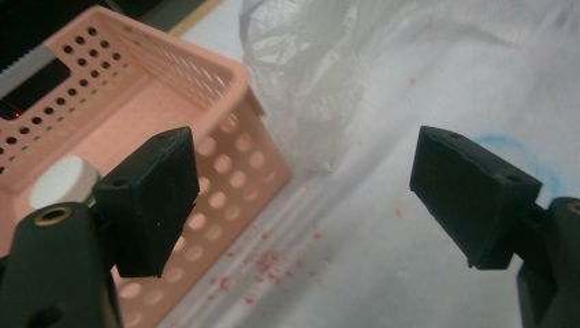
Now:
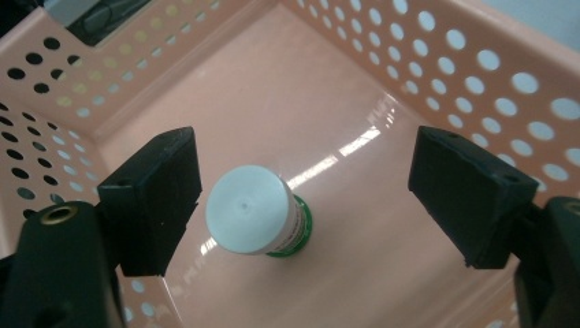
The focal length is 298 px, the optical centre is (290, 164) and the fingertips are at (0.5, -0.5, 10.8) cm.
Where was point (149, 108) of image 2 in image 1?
[58, 163]
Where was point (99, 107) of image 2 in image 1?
[15, 166]
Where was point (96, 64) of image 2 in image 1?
[13, 132]
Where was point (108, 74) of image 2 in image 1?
[23, 139]
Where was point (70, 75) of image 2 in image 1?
out of view
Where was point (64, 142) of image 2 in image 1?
out of view
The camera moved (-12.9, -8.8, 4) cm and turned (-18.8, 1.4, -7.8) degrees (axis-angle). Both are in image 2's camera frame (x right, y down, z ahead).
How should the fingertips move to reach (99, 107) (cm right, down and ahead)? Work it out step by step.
Same point in image 1: (15, 166)
Lens distortion: small
With the camera's turn undone = (15, 166) rotated by (18.8, -1.4, 7.8) degrees = (-12, 21)
Disparity in x = -12 - 99 = -111 px
Pixels from centre = -12 - 290 = -302 px
Depth = (focal length * move right - pixels from centre * move ahead) / disparity = (298 * (-12.9) - (-302) * 4) / (-111) = (-3844.2 - (-1208)) / (-111) = -2636.2 / (-111) = 23.7 cm
Right of the camera: about -15.4 cm
Down from the camera: about -4.6 cm
Offset = (right, down, depth) - fingertips = (-15.4, -4.6, 23.7) - (0.5, -0.5, 10.8) = (-15.9, -4.1, 12.9) cm
Would closing now pinch that exact spot? no
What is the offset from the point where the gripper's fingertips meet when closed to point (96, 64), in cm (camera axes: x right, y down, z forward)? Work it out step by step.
Same point in image 1: (13, 132)
Lens distortion: small
With the camera's turn undone = (13, 132) rotated by (18.8, -1.4, 7.8) degrees = (-21, -22)
Disparity in x = -21 - 96 = -117 px
Pixels from centre = -21 - 290 = -311 px
Depth = (focal length * move right - pixels from centre * move ahead) / disparity = (298 * (-12.9) - (-311) * 4) / (-117) = (-3844.2 - (-1244)) / (-117) = -2600.2 / (-117) = 22.2 cm
Right of the camera: about -14.6 cm
Down from the camera: about -7.5 cm
Offset = (right, down, depth) - fingertips = (-14.6, -7.5, 22.2) - (0.5, -0.5, 10.8) = (-15.1, -7.0, 11.4) cm
Would closing now pinch that exact spot? no
